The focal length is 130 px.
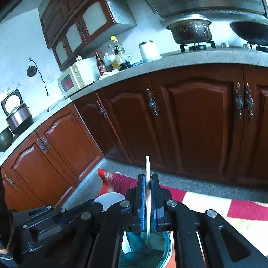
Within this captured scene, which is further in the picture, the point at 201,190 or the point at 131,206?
the point at 201,190

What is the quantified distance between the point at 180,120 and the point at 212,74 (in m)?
0.270

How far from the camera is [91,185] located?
3.771 feet

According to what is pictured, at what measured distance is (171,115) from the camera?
586 millimetres

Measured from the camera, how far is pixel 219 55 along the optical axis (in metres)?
0.292

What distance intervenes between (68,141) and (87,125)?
8.83 inches

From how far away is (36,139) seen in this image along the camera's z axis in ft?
2.606

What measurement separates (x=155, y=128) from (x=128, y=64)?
0.488m

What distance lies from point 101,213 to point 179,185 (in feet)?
2.764

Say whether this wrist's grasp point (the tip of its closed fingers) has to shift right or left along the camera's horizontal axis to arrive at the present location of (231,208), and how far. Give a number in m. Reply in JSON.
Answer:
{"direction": "right", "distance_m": 0.157}

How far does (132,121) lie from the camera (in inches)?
30.22

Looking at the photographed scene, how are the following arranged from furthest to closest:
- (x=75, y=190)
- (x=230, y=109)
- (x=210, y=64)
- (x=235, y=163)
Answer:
(x=75, y=190) → (x=235, y=163) → (x=230, y=109) → (x=210, y=64)

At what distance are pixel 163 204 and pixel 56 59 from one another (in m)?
1.879

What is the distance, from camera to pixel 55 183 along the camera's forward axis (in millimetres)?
916

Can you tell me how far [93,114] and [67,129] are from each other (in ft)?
0.959

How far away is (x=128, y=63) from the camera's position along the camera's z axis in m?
0.781

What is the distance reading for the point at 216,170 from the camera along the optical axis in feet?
1.971

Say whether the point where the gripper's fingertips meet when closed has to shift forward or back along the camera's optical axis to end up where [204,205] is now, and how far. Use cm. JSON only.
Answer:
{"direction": "forward", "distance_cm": 5.3}

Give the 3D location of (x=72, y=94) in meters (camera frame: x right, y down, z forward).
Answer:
(-0.696, -0.450, 1.263)

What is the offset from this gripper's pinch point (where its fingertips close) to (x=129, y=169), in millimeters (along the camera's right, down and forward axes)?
(-53, 276, 1015)

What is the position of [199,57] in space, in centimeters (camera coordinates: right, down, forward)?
(21.7, -27.3, 34.2)

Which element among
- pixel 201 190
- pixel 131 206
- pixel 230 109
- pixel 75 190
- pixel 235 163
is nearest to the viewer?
pixel 131 206

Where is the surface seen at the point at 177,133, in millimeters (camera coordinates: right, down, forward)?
(224, -5, 627)

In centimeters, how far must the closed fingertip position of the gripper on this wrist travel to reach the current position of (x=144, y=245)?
10.8

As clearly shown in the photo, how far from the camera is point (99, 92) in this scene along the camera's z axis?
2.543 ft

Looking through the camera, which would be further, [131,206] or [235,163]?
[235,163]

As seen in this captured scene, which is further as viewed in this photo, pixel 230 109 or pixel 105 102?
pixel 105 102
